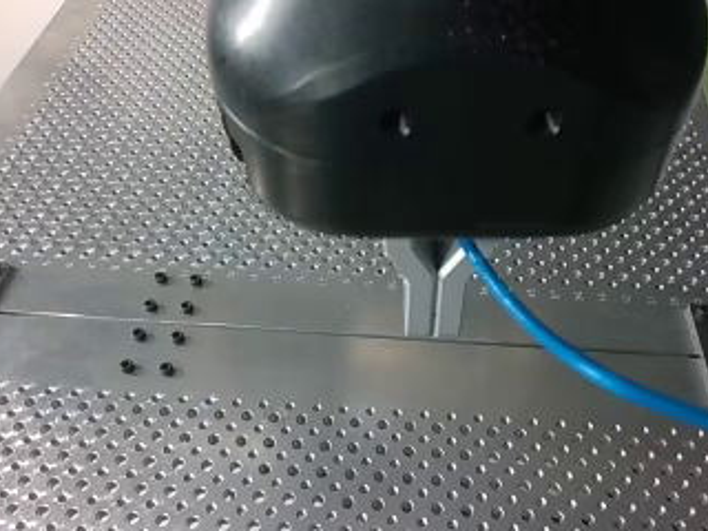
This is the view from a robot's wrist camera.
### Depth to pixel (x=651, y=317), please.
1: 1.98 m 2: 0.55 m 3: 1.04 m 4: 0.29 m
2: 0.55 m

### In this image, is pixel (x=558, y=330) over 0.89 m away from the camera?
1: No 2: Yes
1: No

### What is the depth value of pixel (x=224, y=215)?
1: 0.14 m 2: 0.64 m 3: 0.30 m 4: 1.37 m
2: 0.64 m

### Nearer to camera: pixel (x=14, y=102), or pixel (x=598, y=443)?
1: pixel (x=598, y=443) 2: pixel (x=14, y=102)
1: pixel (x=598, y=443)

